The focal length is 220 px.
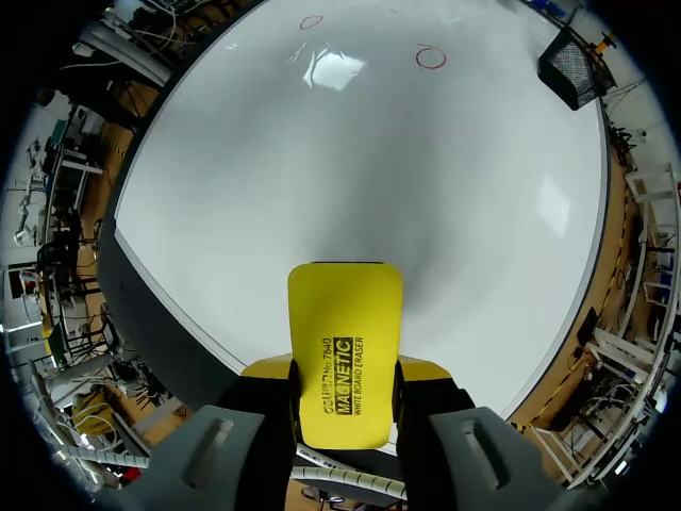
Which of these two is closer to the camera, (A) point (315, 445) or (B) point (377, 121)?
(A) point (315, 445)

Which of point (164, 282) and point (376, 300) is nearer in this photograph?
point (376, 300)

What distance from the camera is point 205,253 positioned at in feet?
0.59

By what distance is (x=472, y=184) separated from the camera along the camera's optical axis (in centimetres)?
14.8

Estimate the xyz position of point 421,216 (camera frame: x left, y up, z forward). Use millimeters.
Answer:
(-55, 32, 155)

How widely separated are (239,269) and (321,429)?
5.50 inches

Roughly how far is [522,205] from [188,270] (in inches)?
12.36

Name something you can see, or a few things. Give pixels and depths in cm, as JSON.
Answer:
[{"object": "eraser", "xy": [343, 341], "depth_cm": 8.4}]

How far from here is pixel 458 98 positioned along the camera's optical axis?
0.14 meters

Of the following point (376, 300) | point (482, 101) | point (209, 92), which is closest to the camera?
point (376, 300)

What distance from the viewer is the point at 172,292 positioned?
188 millimetres

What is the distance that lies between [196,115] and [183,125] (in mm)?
22

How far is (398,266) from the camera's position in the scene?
0.16 metres

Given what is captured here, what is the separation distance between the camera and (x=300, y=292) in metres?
0.09

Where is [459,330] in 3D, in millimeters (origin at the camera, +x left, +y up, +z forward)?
(-90, -55, 156)

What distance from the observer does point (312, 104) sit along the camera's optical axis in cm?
16.0

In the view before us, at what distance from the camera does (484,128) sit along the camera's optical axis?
14.3cm

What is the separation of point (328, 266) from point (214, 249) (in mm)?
146
